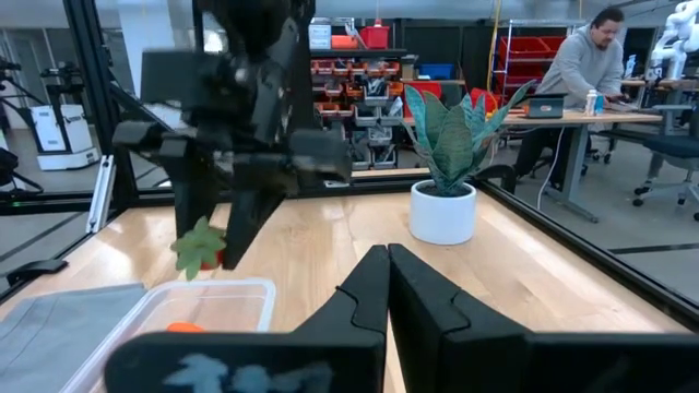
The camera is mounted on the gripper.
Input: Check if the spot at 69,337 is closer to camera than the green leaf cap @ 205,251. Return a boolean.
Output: False
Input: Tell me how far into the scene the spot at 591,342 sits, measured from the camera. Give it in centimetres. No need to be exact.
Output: 3 cm.
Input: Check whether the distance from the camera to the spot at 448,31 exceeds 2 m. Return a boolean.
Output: True
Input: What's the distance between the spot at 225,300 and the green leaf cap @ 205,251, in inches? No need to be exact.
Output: 7 in.
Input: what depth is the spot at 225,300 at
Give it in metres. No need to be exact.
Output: 0.39 m.
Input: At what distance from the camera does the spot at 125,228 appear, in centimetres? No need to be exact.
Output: 58 cm.
